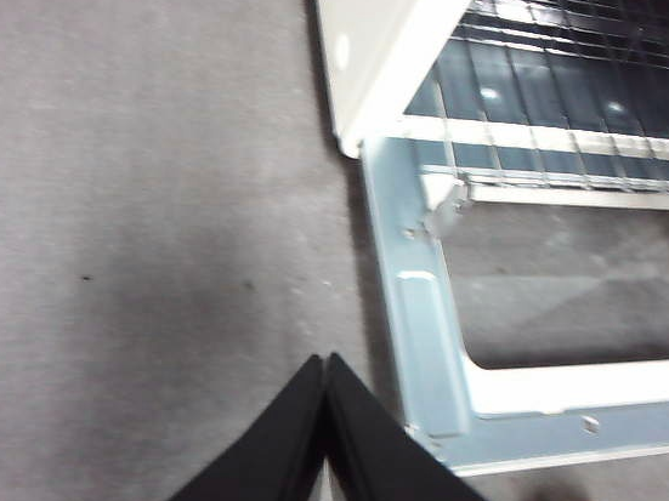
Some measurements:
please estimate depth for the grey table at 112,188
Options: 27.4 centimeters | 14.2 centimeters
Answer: 27.4 centimeters
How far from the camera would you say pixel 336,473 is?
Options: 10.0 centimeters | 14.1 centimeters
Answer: 10.0 centimeters
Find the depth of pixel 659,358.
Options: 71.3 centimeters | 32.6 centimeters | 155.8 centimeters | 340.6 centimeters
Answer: 32.6 centimeters
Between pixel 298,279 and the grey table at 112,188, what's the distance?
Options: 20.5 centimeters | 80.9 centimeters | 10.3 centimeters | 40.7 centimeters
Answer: 10.3 centimeters
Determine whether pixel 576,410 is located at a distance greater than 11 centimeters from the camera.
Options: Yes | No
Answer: Yes
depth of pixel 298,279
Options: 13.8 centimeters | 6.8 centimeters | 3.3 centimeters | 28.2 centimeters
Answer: 28.2 centimeters
